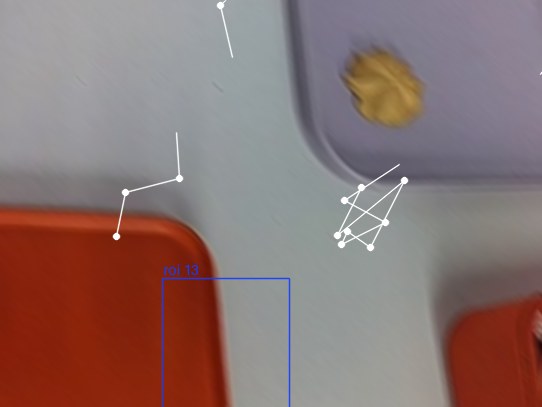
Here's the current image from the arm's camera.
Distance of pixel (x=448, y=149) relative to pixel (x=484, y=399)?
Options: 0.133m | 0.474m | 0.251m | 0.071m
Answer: 0.133m
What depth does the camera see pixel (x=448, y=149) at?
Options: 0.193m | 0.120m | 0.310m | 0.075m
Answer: 0.310m
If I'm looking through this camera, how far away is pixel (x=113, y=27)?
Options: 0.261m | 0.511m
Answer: 0.261m
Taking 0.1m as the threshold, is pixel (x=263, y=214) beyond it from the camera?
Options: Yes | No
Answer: Yes
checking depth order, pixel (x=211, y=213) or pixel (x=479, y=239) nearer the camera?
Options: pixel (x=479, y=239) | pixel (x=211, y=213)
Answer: pixel (x=211, y=213)
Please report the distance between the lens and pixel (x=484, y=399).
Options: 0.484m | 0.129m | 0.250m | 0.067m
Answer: 0.250m
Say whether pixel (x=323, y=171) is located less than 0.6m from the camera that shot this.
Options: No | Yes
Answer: Yes
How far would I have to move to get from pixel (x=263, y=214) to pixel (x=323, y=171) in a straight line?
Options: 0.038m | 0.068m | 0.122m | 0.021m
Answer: 0.038m
